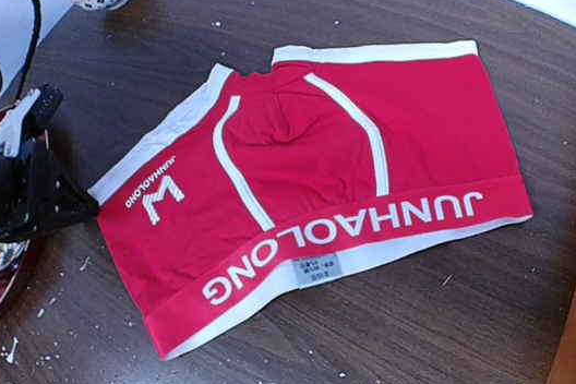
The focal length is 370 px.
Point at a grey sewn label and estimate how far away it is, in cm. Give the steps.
Pixel: (313, 271)
Edges: (296, 274), (338, 264)
Apparent size = √((338 − 296)² + (274 − 264)²) = 43 px
Actual size ≈ 3.2 cm
Depth = focal length × actual size / apparent size = 370 × 3.2 / 43 = 27.5 cm
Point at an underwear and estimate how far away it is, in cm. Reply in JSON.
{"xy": [316, 170], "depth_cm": 28.9}
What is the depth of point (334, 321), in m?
0.260
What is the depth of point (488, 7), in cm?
32.9
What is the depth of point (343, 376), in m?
0.247
